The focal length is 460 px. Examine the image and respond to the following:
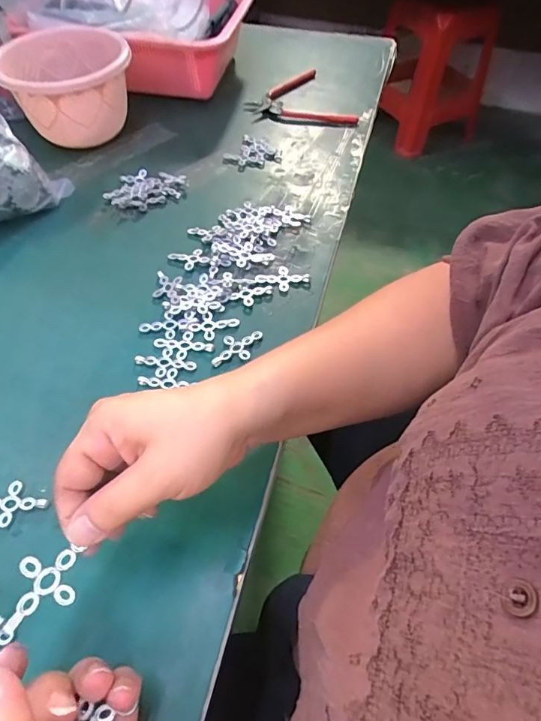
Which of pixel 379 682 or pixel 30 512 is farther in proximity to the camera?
pixel 30 512

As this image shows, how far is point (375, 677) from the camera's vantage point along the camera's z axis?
7.43 inches

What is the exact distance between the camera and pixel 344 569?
0.877 feet

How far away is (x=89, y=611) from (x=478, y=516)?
0.731 feet

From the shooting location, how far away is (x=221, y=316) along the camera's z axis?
1.286 ft

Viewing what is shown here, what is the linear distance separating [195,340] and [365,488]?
18.3cm

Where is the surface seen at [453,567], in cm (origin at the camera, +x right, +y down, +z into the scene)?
(7.3, 8.3, 18.4)

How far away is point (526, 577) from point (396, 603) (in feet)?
0.189

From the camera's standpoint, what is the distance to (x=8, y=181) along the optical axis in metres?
0.427

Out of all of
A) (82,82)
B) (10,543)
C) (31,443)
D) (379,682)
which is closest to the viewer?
(379,682)

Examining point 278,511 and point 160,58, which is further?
point 278,511

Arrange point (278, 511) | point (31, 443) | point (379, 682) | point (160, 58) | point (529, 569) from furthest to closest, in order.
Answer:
point (278, 511) > point (160, 58) > point (31, 443) > point (379, 682) > point (529, 569)

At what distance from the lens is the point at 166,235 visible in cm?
45.8

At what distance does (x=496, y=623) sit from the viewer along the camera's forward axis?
164 millimetres

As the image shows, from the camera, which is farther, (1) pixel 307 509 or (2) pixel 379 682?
(1) pixel 307 509

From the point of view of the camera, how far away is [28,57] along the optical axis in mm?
528

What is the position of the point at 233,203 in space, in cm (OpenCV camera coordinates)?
(-4.0, -16.8, 48.5)

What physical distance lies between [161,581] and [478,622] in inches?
7.15

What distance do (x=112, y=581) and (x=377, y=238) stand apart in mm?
1499

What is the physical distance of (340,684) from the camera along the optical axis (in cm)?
20.0

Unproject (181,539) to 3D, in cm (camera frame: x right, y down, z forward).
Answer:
(-5.6, 11.3, 28.6)

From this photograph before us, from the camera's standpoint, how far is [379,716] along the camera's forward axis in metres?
0.177

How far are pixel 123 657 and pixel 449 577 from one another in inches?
7.30
